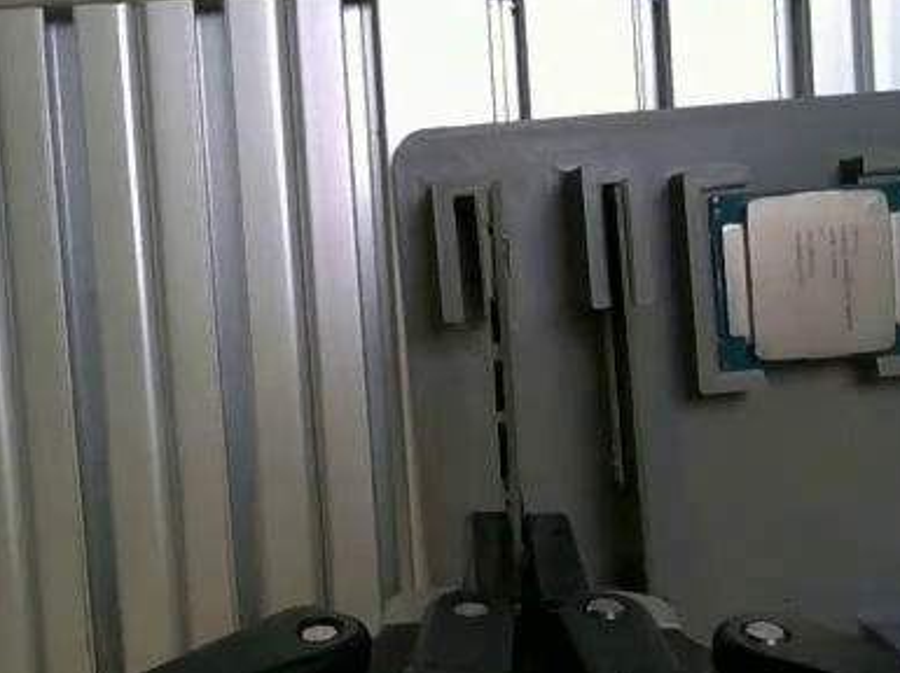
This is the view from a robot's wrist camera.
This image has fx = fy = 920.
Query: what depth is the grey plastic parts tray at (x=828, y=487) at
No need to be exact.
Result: About 25 centimetres.
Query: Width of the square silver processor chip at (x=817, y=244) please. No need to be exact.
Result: Close to 4 centimetres.
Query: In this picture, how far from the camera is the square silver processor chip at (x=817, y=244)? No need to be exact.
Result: Close to 23 centimetres.
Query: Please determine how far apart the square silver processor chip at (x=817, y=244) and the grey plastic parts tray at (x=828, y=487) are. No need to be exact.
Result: Around 7 centimetres, point to point.
